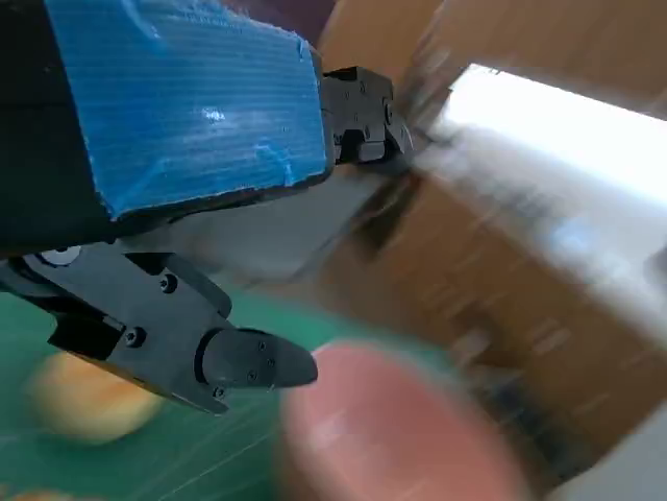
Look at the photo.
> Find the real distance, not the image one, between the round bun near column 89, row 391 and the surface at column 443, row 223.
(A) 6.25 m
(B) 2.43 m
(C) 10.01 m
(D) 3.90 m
(B) 2.43 m
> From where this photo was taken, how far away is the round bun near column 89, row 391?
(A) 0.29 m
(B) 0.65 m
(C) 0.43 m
(A) 0.29 m
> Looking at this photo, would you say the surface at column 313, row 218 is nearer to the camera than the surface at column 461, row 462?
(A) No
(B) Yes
(A) No
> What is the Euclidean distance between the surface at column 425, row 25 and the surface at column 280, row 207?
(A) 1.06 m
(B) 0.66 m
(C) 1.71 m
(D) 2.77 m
(D) 2.77 m
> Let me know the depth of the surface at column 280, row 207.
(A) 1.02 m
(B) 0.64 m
(A) 1.02 m
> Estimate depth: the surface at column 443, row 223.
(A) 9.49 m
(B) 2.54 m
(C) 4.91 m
(B) 2.54 m
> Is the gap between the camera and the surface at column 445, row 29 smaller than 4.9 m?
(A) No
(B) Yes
(B) Yes
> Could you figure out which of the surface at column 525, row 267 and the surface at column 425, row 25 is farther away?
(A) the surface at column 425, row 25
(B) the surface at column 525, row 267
(A) the surface at column 425, row 25
